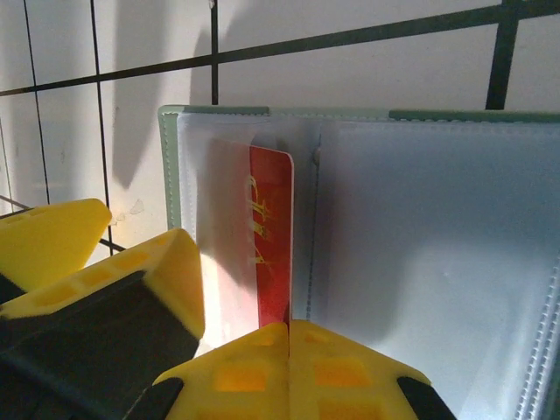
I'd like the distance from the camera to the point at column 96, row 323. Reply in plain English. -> The camera sees the point at column 96, row 323 at a depth of 9.2 centimetres.
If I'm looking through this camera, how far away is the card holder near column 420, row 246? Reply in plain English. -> The distance from the camera to the card holder near column 420, row 246 is 9.6 centimetres.
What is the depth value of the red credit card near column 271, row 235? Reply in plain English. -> From the viewpoint of this photo, the red credit card near column 271, row 235 is 9.6 centimetres away.
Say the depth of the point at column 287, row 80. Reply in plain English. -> The point at column 287, row 80 is at a depth of 11.8 centimetres.
